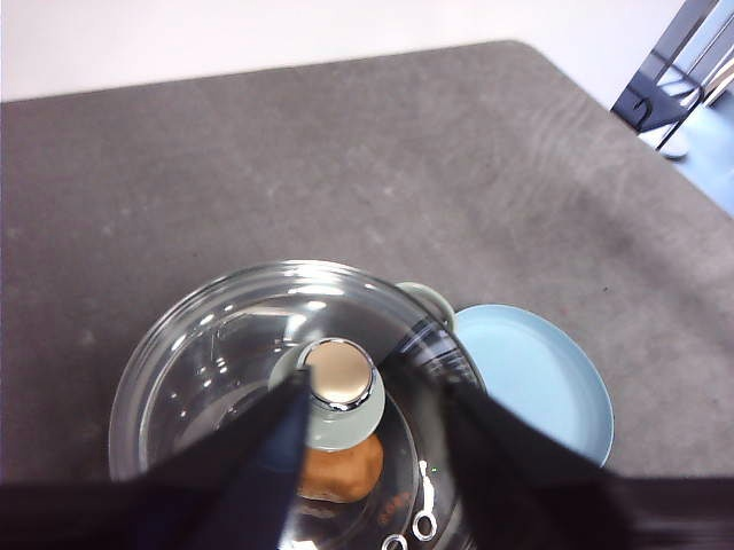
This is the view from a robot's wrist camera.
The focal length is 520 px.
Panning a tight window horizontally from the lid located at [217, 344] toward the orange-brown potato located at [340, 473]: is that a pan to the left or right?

right

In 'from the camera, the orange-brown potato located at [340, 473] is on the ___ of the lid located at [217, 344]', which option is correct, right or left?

right

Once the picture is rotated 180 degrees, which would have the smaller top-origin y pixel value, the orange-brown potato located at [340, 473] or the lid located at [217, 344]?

the orange-brown potato

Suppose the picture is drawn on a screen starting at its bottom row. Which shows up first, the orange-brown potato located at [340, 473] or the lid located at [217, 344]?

the orange-brown potato

